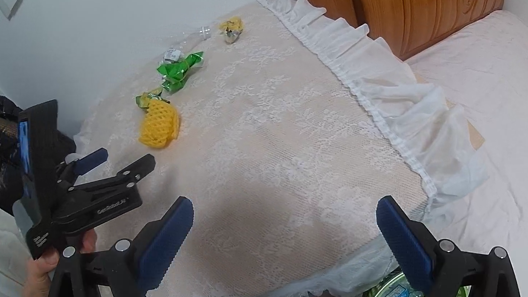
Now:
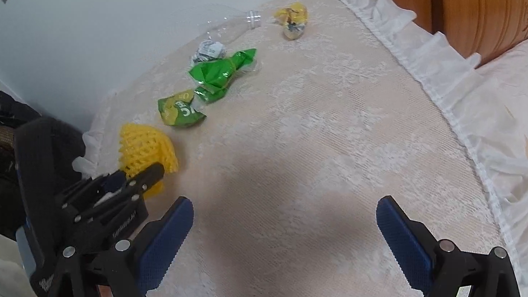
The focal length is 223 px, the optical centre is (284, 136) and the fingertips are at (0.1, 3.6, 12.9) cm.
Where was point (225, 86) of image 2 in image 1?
[182, 79]
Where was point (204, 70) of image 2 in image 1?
[167, 69]
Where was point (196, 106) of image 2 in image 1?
[163, 97]
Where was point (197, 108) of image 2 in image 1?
[164, 98]
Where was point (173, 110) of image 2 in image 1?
[146, 99]
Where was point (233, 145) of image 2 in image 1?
[187, 116]
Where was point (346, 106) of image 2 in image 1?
[261, 78]
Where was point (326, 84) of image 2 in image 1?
[249, 67]
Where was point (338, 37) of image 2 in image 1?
[263, 36]
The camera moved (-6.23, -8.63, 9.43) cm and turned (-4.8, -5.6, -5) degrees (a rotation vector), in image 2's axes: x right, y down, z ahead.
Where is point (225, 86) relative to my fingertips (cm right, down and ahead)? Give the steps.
Same point in image 1: (182, 79)
Lens distortion: too large to triangulate
Estimated depth ≈ 29.0 cm
Right of the camera ≈ -8.0 cm
Down from the camera ≈ -6.7 cm
Offset = (right, down, depth) − fingertips = (-8.0, -6.7, 29.0) − (0.1, 3.6, 12.9) = (-8.1, -10.3, 16.1) cm
Would closing now pinch that exact spot? no
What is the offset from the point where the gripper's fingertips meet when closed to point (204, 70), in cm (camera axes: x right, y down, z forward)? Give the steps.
Same point in image 1: (167, 69)
Lens distortion: too large to triangulate
Estimated depth ≈ 26.6 cm
Right of the camera ≈ -10.3 cm
Down from the camera ≈ -8.4 cm
Offset = (right, down, depth) − fingertips = (-10.3, -8.4, 26.6) − (0.1, 3.6, 12.9) = (-10.4, -12.0, 13.7) cm
Would closing now pinch that exact spot? no
